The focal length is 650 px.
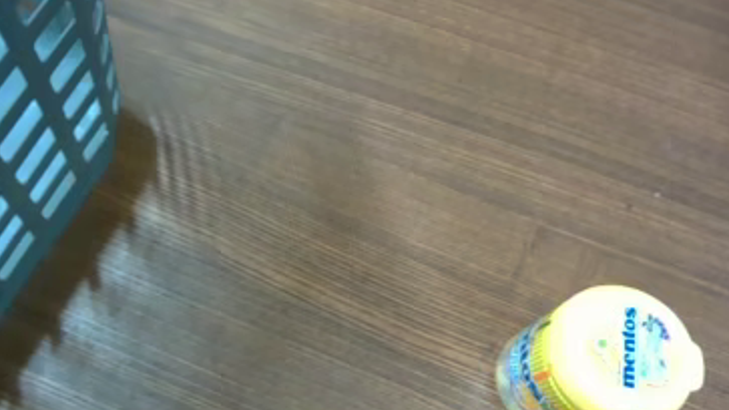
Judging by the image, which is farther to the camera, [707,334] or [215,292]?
[707,334]

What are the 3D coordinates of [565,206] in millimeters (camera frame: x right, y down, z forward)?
(116, 1, 400)

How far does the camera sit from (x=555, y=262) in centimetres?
38.4

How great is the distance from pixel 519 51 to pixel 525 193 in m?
0.10

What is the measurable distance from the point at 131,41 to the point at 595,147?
11.84 inches

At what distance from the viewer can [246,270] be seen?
0.36m

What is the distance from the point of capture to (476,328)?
14.25 inches

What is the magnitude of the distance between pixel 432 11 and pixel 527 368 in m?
0.25

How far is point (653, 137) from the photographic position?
42.6 cm

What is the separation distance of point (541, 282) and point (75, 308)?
10.18 inches

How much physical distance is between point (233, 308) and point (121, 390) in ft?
0.24

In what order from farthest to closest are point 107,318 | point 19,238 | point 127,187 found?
point 127,187 > point 107,318 > point 19,238

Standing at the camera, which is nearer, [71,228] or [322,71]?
[71,228]

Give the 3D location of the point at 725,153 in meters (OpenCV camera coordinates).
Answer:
(0.220, -0.031, 0.428)

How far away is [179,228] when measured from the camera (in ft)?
1.20

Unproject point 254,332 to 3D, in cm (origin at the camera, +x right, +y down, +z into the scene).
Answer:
(-6.0, 6.9, 34.6)

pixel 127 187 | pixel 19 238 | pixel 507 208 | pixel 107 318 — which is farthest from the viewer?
pixel 507 208

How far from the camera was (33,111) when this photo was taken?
0.25 m

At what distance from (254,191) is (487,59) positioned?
0.582 ft

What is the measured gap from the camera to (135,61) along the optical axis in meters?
0.41

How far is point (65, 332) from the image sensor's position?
1.089 ft

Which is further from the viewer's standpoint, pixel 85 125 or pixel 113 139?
pixel 113 139

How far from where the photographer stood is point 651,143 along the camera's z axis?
425 mm
